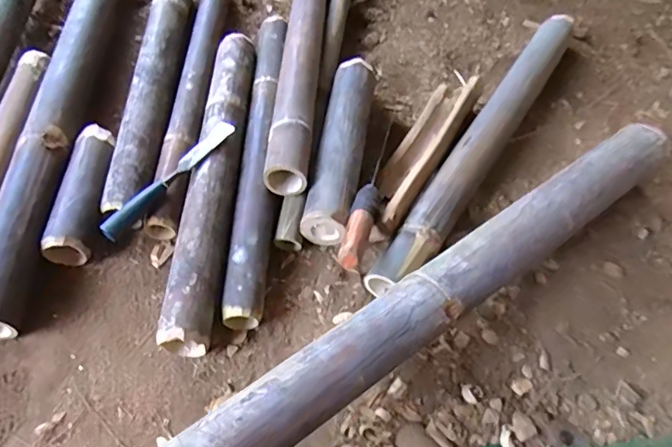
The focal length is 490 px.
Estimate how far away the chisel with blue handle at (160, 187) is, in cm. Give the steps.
Edge pixels: (104, 236), (233, 125)
Real size ≈ 23.1 cm
Apparent size = √((233 − 104)² + (236 − 125)²) = 170 px
Depth = focal length × real size ÷ apparent size = 490 × 23.1 ÷ 170 = 66.6 cm
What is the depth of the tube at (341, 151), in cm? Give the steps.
Edge pixels: (363, 60), (319, 245)
Real size ≈ 28.1 cm
Apparent size = √((363 − 319)² + (245 − 60)²) = 190 px
Depth = focal length × real size ÷ apparent size = 490 × 28.1 ÷ 190 = 72.5 cm
